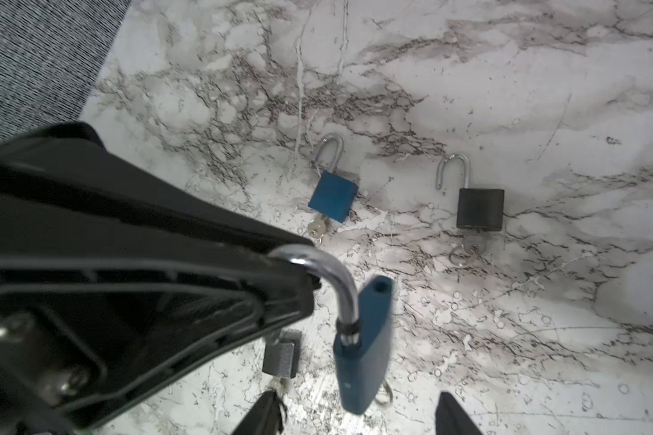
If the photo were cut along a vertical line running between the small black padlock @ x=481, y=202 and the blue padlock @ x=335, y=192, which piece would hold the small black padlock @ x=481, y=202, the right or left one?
right

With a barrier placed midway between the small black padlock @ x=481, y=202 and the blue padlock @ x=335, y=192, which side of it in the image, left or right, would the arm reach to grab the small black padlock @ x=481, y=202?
right

